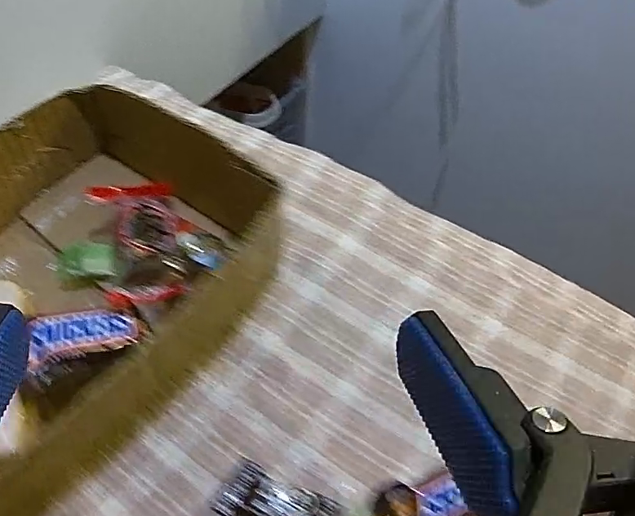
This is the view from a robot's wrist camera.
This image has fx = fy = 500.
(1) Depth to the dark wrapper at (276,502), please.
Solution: About 204 mm.
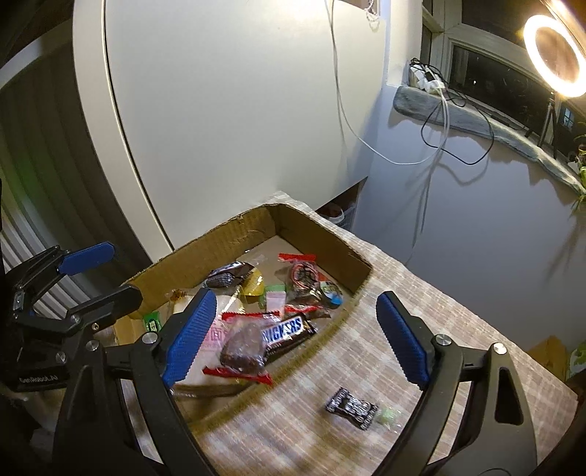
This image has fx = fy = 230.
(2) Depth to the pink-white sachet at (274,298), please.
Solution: About 248 mm.
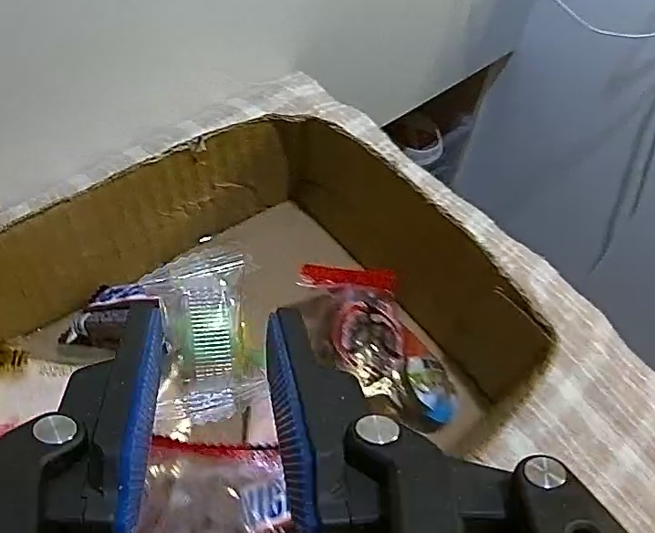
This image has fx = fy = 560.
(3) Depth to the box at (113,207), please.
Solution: About 230 mm.
